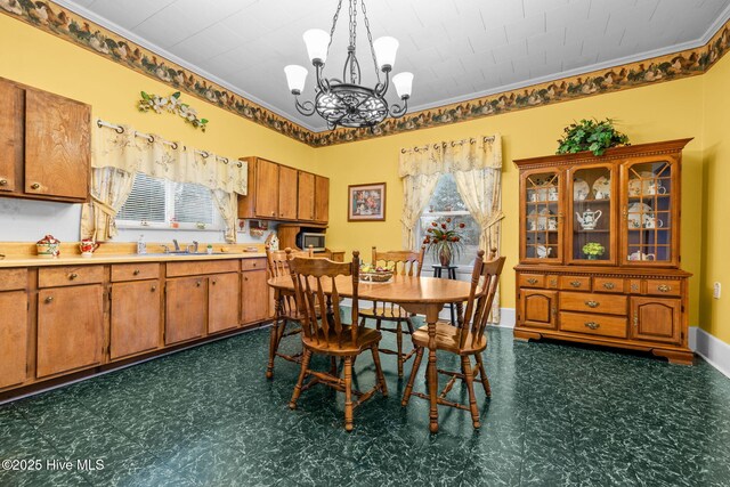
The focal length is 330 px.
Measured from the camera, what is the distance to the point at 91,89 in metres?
3.04

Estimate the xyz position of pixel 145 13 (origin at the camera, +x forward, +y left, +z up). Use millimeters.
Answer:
(2918, 1949, 2045)

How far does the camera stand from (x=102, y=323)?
2.60 meters

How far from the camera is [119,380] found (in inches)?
99.7

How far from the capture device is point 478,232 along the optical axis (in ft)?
14.9

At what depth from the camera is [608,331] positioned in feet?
10.7

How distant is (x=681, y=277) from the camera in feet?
9.86

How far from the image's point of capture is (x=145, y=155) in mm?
3420

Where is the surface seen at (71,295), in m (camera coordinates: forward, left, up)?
(2.43, 2.17, -0.39)

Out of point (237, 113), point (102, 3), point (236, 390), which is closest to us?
point (236, 390)

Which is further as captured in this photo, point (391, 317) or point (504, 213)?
point (504, 213)

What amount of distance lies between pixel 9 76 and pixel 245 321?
9.48ft

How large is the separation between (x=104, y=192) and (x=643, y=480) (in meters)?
4.36

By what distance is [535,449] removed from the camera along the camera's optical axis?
5.67ft

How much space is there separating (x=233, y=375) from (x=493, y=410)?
1957 millimetres

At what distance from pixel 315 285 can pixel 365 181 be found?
3.31 meters

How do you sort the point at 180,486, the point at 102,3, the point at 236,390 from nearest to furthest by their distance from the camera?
1. the point at 180,486
2. the point at 236,390
3. the point at 102,3

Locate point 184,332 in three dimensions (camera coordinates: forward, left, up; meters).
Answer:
(3.19, 1.75, -0.86)

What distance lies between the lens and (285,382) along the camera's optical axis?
99.5 inches

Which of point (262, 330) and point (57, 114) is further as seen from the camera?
point (262, 330)

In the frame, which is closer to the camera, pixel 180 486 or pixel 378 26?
pixel 180 486

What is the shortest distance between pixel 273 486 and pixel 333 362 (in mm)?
1046

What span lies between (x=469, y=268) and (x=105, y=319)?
3994mm
